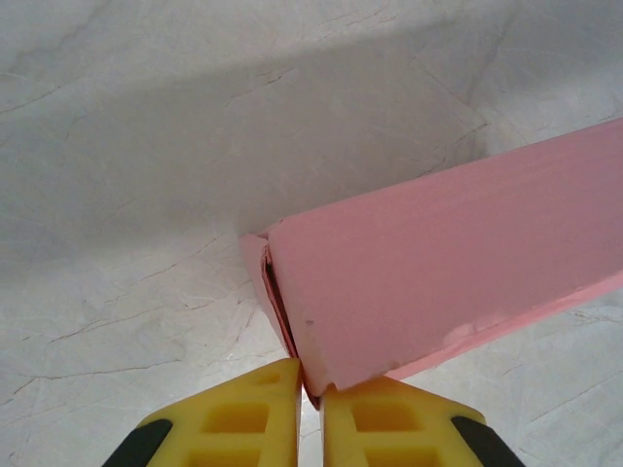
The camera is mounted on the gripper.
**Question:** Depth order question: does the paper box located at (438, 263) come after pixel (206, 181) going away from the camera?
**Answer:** No.

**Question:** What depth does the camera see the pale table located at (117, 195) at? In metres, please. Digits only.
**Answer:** 0.17

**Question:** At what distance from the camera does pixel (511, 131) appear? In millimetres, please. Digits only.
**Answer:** 228

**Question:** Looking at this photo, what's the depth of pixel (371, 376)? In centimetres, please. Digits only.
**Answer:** 7

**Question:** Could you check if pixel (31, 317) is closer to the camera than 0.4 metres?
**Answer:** Yes.

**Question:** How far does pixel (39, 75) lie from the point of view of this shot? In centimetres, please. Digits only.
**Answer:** 16

